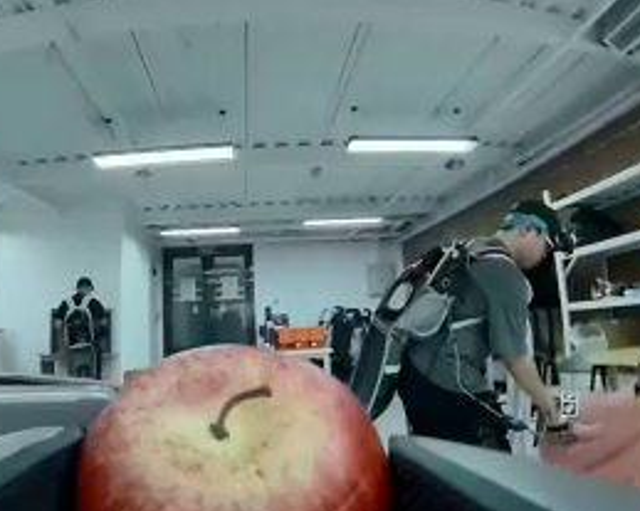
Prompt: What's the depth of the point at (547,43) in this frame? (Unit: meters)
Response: roughly 2.012 m

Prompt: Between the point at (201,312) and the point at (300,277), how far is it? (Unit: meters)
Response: roughly 1.452 m

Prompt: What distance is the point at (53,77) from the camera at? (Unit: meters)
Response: roughly 1.911 m

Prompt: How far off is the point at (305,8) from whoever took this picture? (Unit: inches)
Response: roughly 65.6 in

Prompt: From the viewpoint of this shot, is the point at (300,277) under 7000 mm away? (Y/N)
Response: Y

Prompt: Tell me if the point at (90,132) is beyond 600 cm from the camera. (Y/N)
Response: N

